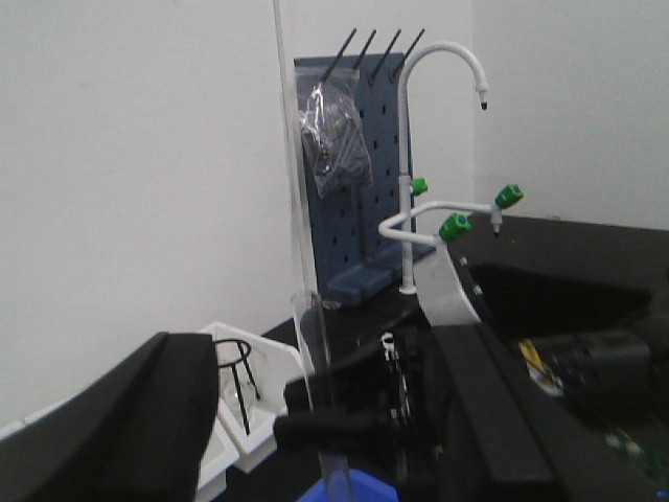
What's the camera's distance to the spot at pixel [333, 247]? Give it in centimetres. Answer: 117.1 centimetres
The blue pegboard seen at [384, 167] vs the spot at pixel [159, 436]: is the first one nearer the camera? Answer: nope
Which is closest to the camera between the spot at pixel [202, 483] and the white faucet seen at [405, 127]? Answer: the spot at pixel [202, 483]
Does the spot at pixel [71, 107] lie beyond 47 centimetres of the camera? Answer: yep
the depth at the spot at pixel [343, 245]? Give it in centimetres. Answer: 119.9 centimetres
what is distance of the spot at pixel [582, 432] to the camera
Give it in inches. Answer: 3.2 inches
